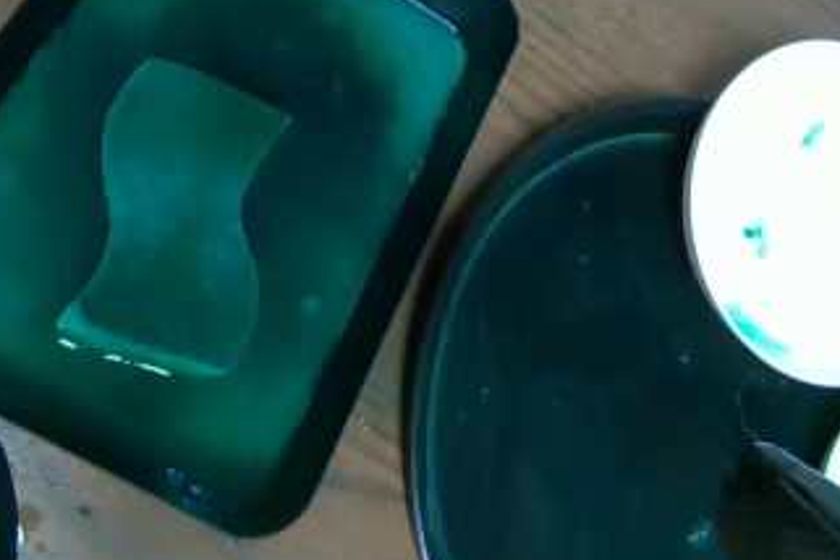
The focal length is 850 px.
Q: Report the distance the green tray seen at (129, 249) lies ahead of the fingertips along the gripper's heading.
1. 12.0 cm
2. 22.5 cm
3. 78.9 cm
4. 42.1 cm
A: 2.
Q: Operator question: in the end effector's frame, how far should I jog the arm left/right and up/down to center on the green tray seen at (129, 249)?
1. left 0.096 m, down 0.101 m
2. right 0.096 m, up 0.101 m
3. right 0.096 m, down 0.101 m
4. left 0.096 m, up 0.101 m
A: 1.
